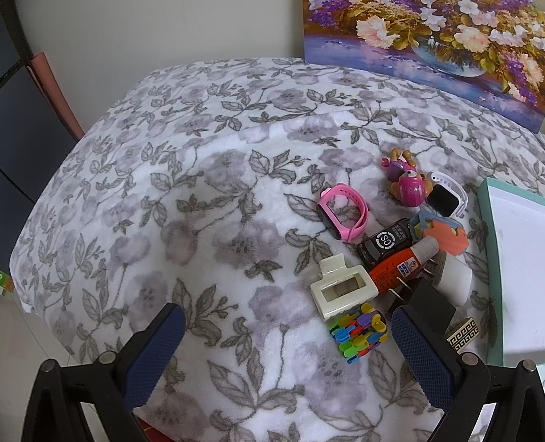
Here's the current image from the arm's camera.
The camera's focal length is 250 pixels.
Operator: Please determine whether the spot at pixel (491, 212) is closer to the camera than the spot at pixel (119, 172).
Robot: yes
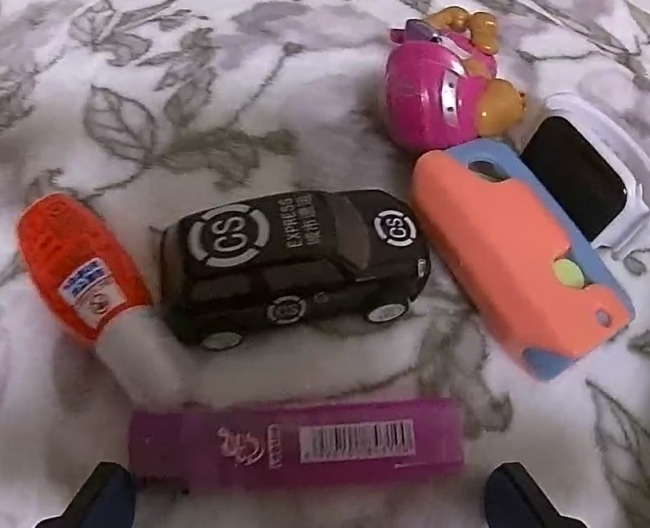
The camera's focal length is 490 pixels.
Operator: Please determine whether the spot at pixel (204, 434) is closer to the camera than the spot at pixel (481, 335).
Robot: yes
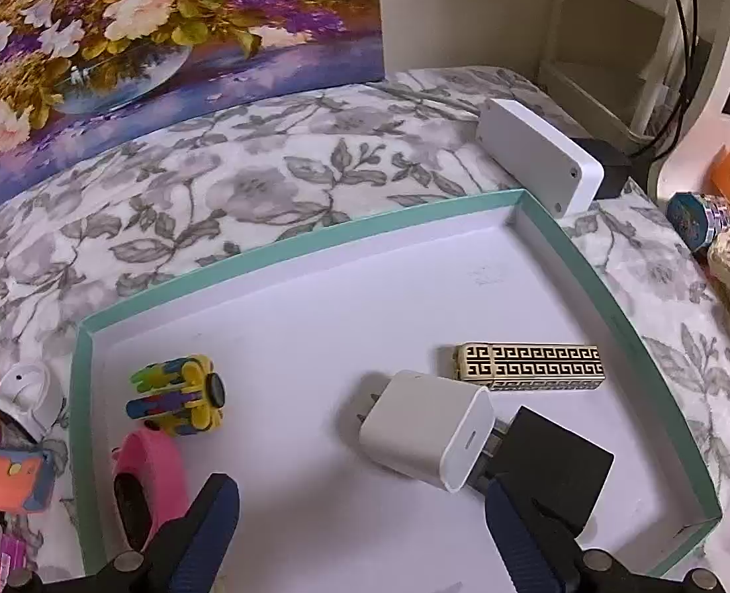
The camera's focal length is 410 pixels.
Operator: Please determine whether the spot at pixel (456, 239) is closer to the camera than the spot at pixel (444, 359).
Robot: no
